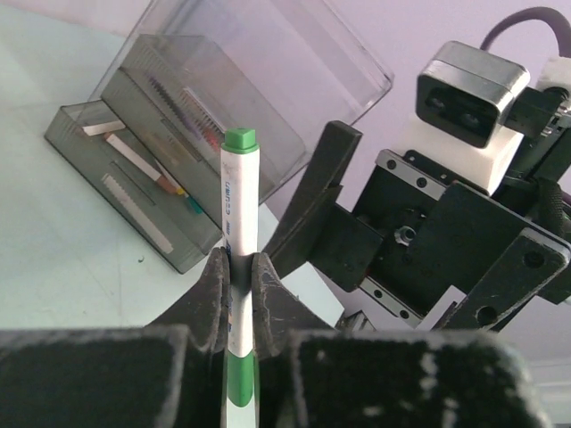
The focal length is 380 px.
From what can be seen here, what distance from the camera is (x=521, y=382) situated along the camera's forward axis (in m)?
0.034

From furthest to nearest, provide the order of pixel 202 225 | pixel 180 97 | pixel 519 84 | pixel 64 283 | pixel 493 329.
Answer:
pixel 202 225 > pixel 180 97 > pixel 64 283 > pixel 493 329 > pixel 519 84

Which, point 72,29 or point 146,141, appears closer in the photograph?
point 146,141

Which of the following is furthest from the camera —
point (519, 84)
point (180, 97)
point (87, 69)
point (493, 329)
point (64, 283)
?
point (87, 69)

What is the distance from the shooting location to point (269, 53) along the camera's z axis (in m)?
0.484

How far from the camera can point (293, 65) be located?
47.2 cm

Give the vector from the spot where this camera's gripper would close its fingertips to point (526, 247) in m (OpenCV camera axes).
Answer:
(0.122, -0.003, 0.031)

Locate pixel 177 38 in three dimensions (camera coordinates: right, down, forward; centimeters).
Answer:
(-13.6, -22.1, 47.1)

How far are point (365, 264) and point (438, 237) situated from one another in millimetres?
50

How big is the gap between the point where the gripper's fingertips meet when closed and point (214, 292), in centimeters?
4.8

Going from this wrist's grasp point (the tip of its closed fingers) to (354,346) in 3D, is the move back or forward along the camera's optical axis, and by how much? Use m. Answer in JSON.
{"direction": "back", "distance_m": 0.115}

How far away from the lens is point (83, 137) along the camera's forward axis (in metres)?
0.421

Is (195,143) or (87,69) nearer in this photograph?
(195,143)

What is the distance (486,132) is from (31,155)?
445mm

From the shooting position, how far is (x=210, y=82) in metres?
0.479

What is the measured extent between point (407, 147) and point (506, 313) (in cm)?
10.1

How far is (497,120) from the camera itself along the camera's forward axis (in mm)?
185

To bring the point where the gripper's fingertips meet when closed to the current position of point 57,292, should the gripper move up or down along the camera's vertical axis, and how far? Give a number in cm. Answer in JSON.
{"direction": "down", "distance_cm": 5.7}

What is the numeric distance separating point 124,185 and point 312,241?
0.277 meters

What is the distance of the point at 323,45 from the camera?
0.450 metres

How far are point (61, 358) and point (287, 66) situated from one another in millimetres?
488

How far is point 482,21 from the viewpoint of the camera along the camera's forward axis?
635 mm

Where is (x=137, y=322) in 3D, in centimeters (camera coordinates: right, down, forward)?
(-15.6, 11.5, 39.1)

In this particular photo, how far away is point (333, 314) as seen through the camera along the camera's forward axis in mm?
711

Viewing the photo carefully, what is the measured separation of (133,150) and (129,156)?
11 millimetres

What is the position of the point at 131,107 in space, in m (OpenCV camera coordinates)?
(-0.195, -0.135, 0.468)

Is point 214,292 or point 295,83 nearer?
point 214,292
